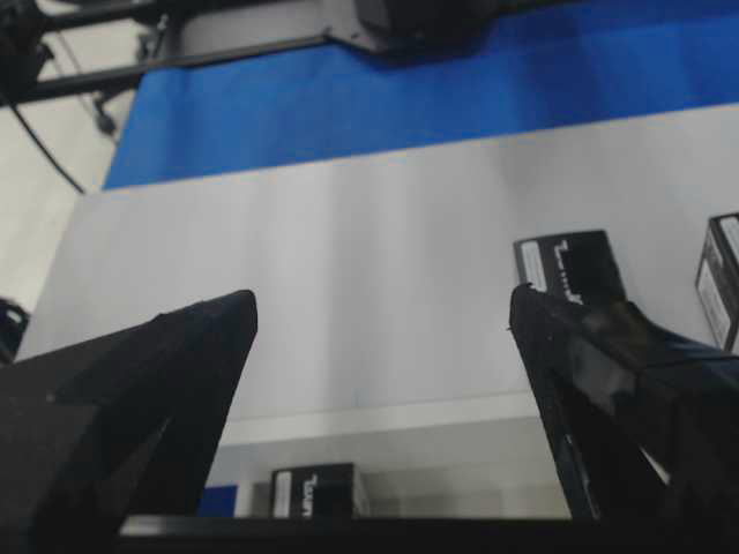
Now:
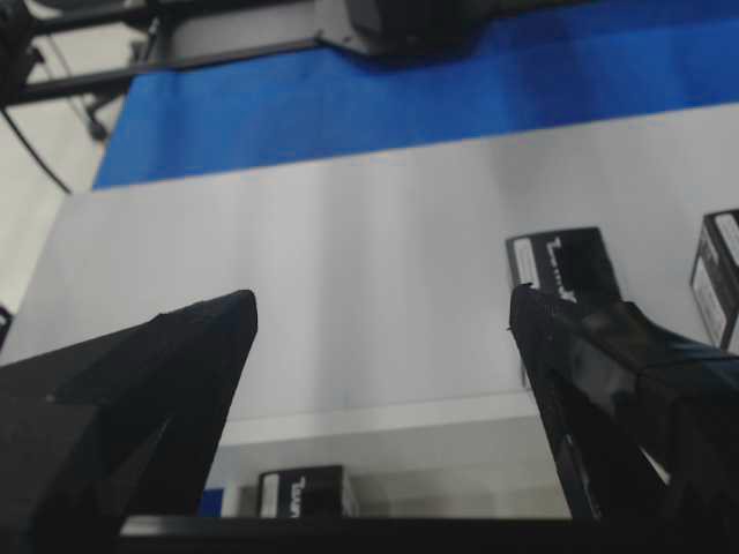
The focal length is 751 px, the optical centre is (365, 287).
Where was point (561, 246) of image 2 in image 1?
[568, 249]
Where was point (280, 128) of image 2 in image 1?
[288, 127]
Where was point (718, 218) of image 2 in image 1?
[723, 221]
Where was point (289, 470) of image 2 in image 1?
[301, 467]
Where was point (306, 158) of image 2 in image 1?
[315, 157]
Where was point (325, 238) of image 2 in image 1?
[334, 239]
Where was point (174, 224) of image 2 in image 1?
[186, 225]
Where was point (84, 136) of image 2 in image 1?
[93, 131]
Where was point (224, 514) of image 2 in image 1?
[237, 512]
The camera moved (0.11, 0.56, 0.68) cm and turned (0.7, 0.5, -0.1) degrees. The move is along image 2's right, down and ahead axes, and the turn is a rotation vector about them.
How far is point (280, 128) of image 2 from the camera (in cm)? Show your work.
Same point in image 1: (288, 127)
Lens distortion: small
Corrected for the turn = (288, 127) rotated by (-0.7, -0.5, 0.1) degrees = (282, 136)
Shift in y = 136 - 128 = 8 px, too small to triangulate
Estimated depth ~ 71.6 cm
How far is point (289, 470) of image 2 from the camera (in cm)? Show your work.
Same point in image 1: (301, 467)
Lens distortion: small
Corrected for the turn = (301, 467) rotated by (-0.7, -0.5, 0.1) degrees = (294, 477)
Shift in y = 477 - 470 = 7 px, too small to triangulate
Estimated depth ~ 39.6 cm
